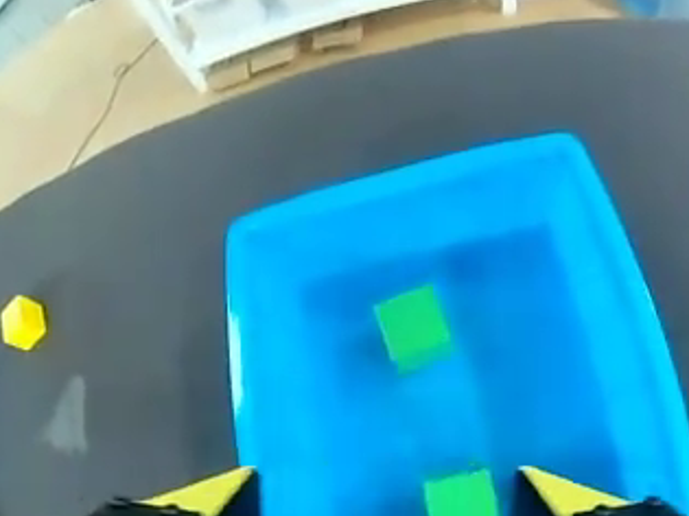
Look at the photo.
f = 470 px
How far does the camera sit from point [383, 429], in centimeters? 22.1 cm.
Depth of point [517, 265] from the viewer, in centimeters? 23.3 cm.
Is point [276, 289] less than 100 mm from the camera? No.
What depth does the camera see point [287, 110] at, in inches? 13.6 in.
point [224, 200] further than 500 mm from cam No.
